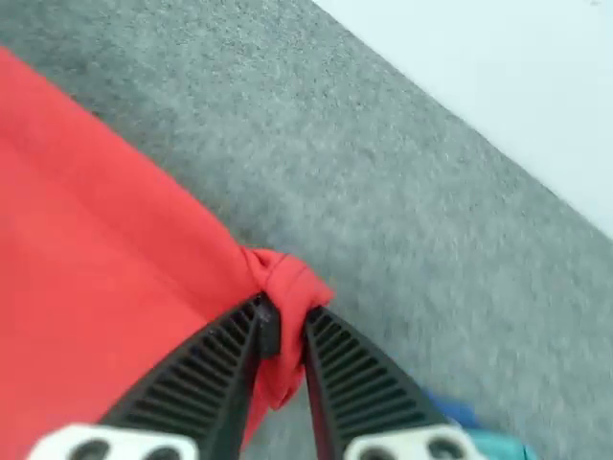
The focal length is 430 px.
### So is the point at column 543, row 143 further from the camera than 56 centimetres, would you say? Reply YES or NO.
NO.

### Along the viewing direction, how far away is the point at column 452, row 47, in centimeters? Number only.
35.4

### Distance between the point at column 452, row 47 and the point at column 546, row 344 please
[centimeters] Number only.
24.8

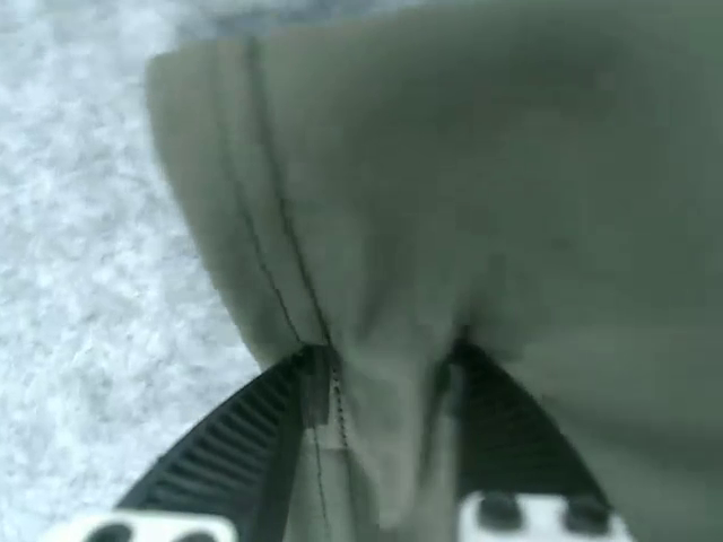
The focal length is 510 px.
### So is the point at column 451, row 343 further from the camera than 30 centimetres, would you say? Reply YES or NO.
NO.

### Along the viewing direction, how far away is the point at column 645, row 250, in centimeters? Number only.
10.4

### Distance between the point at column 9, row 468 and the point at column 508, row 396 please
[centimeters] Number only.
13.7

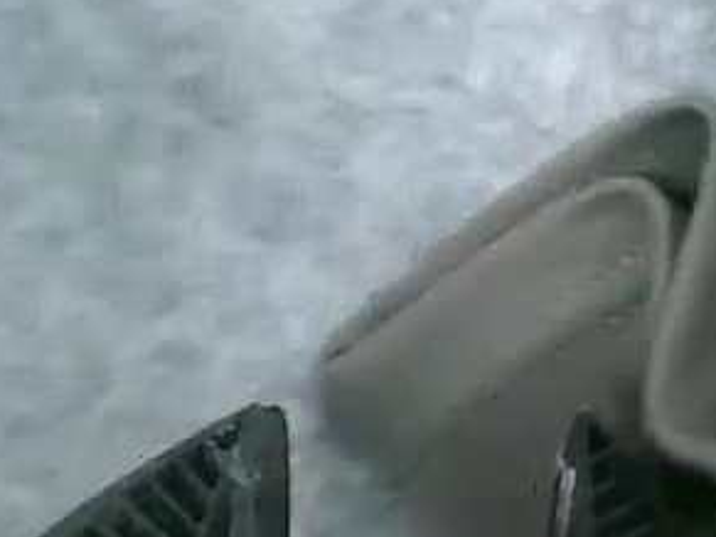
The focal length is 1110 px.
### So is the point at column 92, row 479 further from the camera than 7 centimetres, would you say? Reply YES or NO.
YES.

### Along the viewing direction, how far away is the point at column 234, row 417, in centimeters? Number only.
13.2

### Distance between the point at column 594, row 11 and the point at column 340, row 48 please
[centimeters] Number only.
3.0

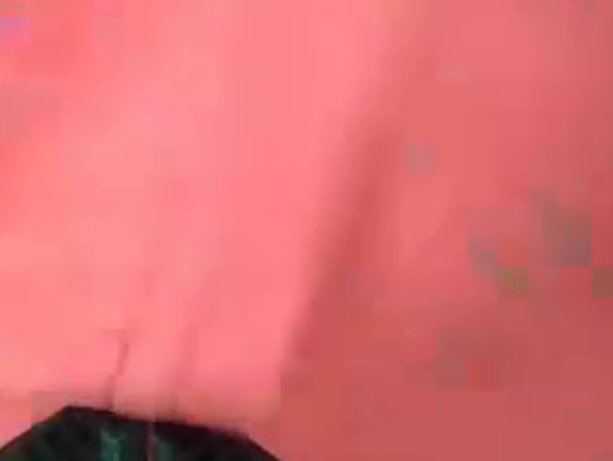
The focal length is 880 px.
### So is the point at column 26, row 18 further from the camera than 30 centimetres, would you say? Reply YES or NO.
NO.

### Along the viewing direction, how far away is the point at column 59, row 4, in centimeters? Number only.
11.5

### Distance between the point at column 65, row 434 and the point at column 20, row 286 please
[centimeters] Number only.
2.8

